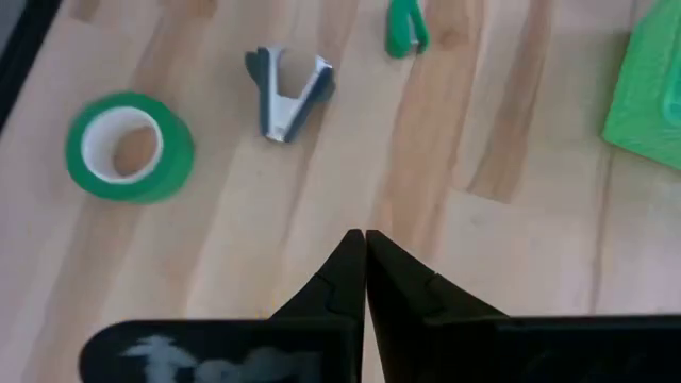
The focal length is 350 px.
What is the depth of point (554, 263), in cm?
21.0
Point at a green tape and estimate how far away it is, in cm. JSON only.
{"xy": [129, 148], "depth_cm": 21.0}
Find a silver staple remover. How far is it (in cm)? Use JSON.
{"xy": [281, 111], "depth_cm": 20.4}
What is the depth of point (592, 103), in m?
0.227
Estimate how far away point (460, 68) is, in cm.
22.7
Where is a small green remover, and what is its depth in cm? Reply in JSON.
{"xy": [404, 26], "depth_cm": 21.6}
